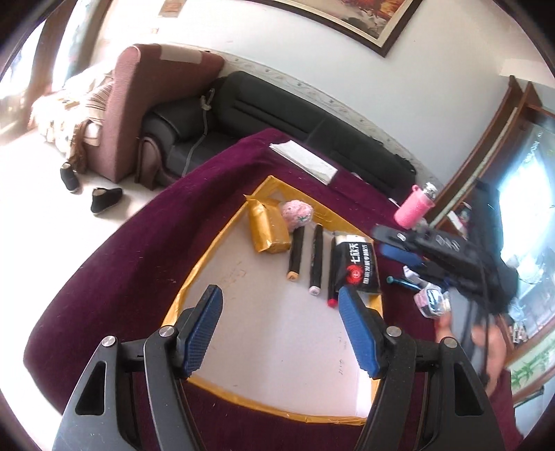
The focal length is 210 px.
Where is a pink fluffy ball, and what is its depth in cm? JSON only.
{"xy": [297, 213], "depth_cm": 31.2}
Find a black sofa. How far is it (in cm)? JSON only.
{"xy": [278, 101], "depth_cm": 130.4}
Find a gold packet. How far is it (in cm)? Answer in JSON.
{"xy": [269, 229], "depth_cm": 25.9}
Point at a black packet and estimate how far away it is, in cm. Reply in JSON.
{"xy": [354, 267], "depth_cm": 27.2}
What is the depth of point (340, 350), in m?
0.219
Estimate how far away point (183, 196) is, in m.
0.263
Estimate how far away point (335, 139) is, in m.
1.379
